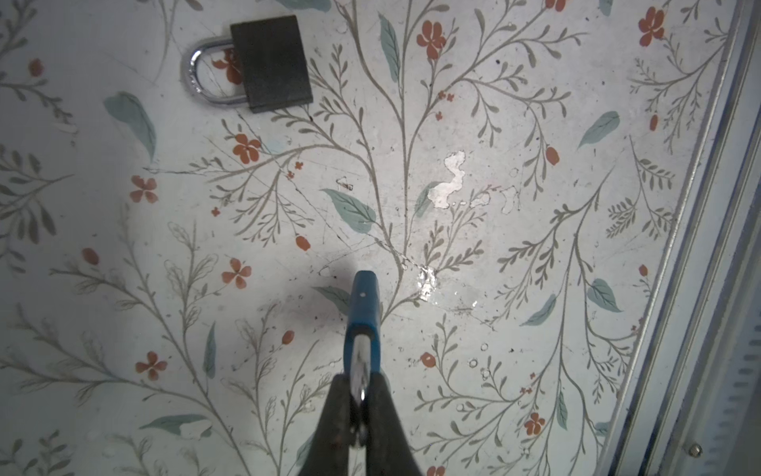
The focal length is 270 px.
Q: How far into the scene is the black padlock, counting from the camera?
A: 4.5 inches
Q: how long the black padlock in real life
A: 2.2 inches
